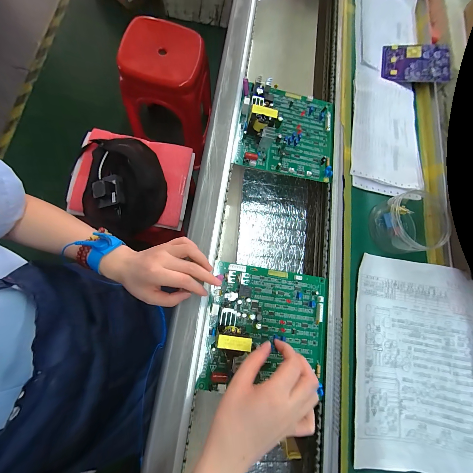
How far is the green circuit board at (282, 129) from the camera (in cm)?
37.5
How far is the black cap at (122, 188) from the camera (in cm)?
57.6
